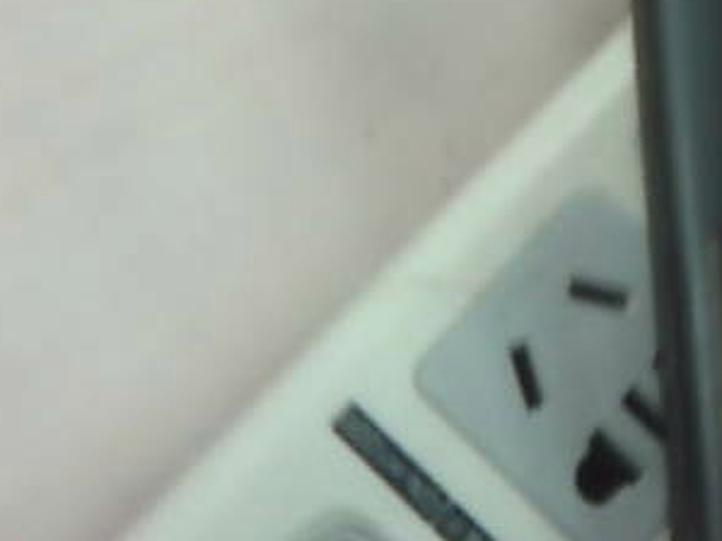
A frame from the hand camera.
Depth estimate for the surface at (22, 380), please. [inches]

6.5 in.

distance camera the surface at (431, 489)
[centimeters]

12.8 cm.

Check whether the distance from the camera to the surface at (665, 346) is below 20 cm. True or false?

True.

